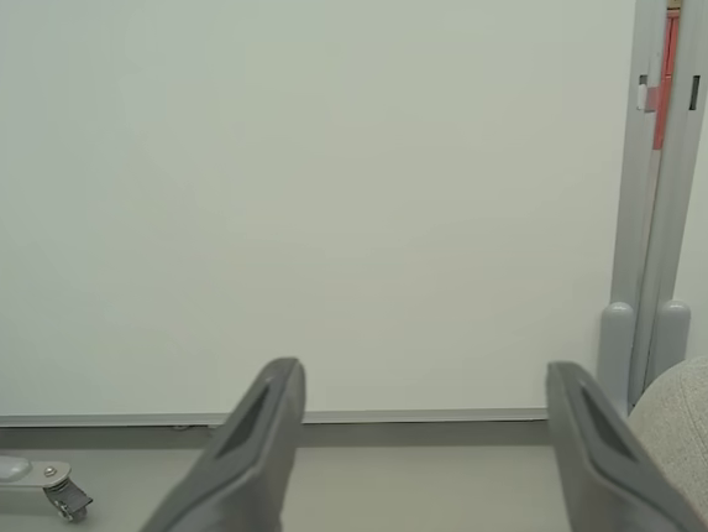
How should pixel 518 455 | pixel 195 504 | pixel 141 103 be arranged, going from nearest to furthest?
pixel 195 504 → pixel 141 103 → pixel 518 455

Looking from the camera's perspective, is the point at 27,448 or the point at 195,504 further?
the point at 27,448

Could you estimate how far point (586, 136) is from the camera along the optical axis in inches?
26.21

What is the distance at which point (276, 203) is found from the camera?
29.40 inches

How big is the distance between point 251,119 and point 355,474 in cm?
48.5

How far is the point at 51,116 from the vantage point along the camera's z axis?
747 millimetres

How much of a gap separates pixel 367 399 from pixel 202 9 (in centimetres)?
51.3

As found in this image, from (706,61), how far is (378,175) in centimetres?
36.7

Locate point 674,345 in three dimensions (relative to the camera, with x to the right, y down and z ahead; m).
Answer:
(0.402, 0.100, 0.722)

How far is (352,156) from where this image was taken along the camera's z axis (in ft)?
2.337

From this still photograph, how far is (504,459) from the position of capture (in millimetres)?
816

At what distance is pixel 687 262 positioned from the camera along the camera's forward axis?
69.8 cm

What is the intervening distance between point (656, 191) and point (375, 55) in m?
0.353

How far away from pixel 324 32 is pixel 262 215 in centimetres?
22.0

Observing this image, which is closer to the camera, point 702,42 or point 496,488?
point 702,42

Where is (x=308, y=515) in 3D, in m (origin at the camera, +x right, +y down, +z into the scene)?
(-0.059, 0.326, 0.767)

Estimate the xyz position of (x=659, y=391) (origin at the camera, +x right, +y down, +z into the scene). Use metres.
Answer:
(0.233, 0.095, 0.436)

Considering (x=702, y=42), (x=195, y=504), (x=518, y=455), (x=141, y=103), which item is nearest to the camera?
(x=195, y=504)

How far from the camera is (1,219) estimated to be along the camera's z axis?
2.649 ft

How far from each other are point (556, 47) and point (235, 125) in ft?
1.185

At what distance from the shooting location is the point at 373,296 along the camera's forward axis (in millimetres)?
773

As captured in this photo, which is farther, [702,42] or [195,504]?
[702,42]

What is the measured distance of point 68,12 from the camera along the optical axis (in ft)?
2.293
